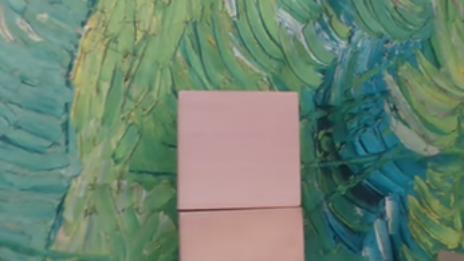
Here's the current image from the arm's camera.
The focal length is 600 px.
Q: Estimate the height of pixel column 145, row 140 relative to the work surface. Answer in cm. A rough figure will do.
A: 0
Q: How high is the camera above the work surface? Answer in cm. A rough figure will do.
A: 35
